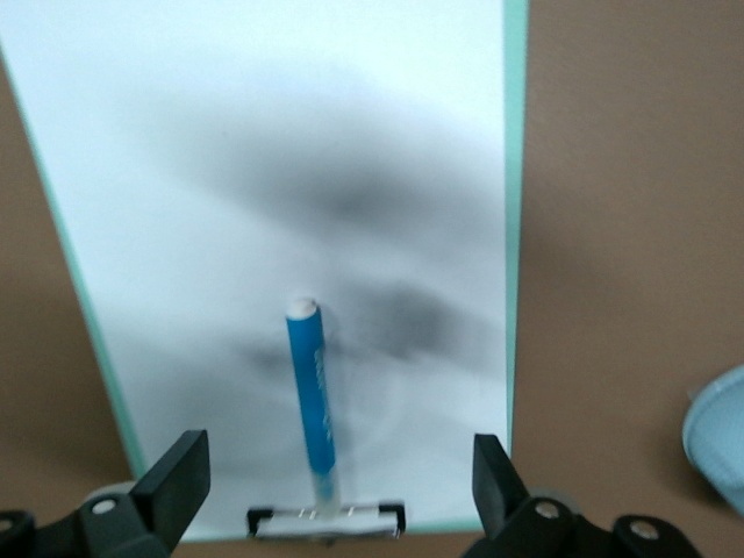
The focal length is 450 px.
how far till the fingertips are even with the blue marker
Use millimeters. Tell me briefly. 65 mm ahead.
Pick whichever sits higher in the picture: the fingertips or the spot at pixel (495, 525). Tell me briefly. The fingertips are higher in the picture.
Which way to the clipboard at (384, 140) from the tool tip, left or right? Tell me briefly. Hmm, right.
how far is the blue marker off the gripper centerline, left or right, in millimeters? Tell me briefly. Probably 21 mm to the left.
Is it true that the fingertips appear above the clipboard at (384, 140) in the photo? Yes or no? No.
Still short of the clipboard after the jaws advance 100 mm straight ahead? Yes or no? no
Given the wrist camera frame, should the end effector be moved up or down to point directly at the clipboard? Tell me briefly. Up, in the image.
